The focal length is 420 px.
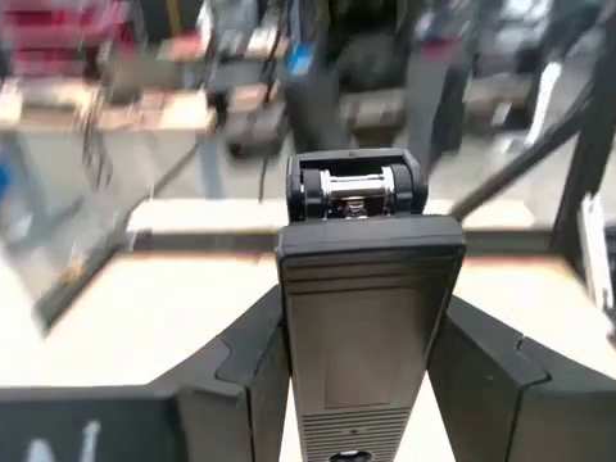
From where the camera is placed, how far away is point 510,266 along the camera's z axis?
64.5 centimetres

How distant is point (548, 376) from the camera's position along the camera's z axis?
60 mm

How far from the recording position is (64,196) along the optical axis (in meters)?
3.07

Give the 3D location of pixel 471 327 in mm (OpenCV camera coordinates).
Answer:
(31, 19, 78)

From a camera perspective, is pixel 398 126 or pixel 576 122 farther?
pixel 576 122

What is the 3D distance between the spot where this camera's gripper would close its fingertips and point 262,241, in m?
0.62

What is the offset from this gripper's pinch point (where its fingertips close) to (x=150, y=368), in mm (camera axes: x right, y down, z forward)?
(-202, 146, 393)

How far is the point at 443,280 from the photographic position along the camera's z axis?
0.08 meters

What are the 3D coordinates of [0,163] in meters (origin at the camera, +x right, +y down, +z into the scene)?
(-2.002, -0.438, 2.753)

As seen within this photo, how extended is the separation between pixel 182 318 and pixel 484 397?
55.6 centimetres

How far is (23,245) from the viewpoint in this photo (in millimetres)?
2584

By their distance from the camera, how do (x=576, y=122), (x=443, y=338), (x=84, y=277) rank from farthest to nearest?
(x=84, y=277) > (x=576, y=122) > (x=443, y=338)

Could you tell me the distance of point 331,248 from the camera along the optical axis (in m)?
0.07

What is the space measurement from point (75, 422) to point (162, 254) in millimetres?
733

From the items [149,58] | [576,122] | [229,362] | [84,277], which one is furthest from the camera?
[149,58]

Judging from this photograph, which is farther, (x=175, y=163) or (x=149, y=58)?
(x=175, y=163)

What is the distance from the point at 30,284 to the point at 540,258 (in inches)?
96.06

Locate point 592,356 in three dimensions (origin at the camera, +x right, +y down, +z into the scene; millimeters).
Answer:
(337, 149, 476)

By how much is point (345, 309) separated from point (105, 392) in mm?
52

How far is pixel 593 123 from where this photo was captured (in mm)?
541

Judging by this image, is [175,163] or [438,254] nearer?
[438,254]

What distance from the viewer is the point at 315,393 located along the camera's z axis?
101mm

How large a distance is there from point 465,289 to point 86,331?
1.747 feet

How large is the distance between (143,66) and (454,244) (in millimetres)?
2450

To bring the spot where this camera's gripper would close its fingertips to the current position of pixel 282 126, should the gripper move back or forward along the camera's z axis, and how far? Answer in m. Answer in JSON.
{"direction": "forward", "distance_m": 0.138}

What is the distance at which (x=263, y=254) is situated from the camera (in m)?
0.71

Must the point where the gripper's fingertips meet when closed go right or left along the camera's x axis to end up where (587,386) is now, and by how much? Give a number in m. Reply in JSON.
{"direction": "right", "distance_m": 0.026}
